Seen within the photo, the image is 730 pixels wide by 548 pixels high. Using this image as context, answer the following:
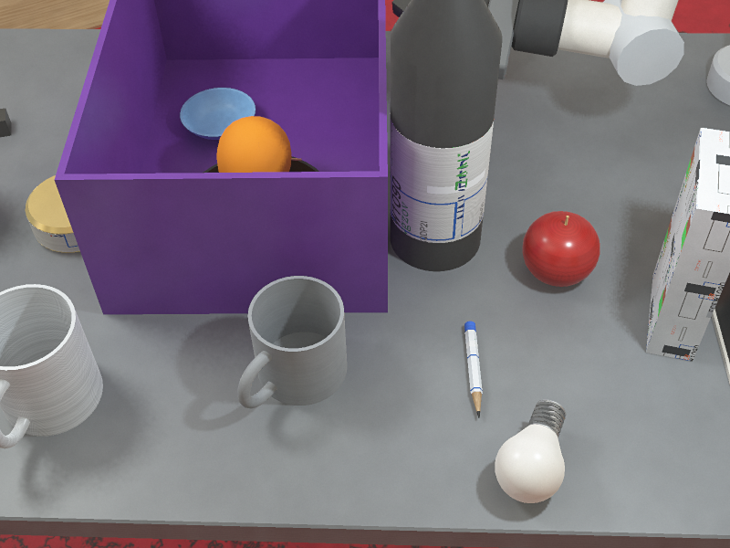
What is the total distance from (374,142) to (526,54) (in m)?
0.234

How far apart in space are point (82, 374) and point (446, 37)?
15.41 inches

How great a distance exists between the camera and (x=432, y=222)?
85.3 cm

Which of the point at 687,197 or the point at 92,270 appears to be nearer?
the point at 687,197

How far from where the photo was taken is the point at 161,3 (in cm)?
105.9

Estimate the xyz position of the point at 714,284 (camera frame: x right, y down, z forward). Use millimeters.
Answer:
(275, 8, 754)

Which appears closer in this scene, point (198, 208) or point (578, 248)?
point (198, 208)

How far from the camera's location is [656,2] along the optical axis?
0.851 meters

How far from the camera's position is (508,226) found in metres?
0.940

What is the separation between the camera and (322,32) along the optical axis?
1087 millimetres

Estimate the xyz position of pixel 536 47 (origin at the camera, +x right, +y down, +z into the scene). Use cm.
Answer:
(15.9, -21.0, 89.0)

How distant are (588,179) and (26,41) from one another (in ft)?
2.237

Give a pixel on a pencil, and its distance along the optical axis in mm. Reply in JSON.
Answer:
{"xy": [474, 364], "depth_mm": 822}

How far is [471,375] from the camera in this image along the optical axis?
32.15 inches

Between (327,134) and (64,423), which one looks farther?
(327,134)

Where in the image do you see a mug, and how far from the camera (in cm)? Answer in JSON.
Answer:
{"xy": [296, 325], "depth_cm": 84.7}

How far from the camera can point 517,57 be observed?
111.4 centimetres

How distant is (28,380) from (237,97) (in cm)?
43.2

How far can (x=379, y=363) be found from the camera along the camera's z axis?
32.91 inches
